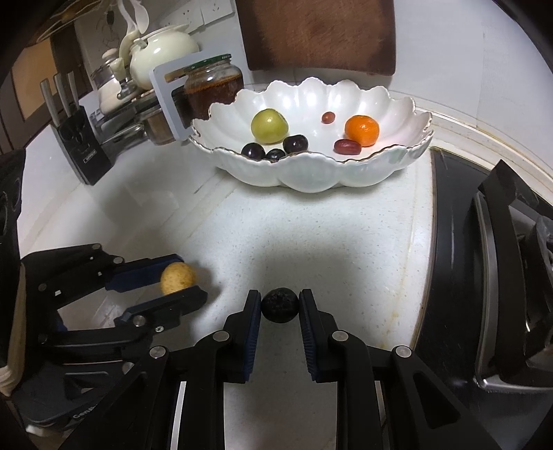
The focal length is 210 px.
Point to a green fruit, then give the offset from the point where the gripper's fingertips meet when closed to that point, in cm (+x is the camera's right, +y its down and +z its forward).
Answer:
[269, 125], offset (-1.4, -17.4, 10.6)

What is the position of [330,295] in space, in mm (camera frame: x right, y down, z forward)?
(35, 39, 138)

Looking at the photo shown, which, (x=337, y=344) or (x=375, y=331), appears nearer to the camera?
(x=337, y=344)

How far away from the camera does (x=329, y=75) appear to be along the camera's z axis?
28.4 centimetres

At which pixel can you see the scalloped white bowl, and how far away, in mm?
[311,177], 145 mm

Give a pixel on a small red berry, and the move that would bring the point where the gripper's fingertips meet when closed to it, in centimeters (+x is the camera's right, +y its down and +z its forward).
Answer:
(328, 118), offset (7.3, -21.9, 15.3)

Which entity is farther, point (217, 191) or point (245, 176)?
point (217, 191)

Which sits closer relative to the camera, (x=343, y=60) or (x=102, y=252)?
(x=102, y=252)

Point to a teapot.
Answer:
(162, 52)

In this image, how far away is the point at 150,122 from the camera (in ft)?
1.098

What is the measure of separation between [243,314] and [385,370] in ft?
0.219

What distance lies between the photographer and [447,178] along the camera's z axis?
0.189 metres

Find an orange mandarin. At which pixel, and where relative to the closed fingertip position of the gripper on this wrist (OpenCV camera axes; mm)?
(361, 130), offset (95, -163, 85)

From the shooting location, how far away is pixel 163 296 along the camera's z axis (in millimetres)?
103

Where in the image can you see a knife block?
[77,138]

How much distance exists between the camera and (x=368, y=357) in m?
0.063

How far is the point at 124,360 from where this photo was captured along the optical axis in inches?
2.55

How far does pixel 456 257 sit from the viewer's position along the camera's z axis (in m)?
0.131

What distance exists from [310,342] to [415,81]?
374mm

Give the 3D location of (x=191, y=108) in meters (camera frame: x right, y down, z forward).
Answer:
(-0.165, -0.243, 0.322)

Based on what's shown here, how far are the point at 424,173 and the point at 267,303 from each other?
229 millimetres

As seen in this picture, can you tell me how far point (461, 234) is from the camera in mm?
143

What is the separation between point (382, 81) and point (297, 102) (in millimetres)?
151
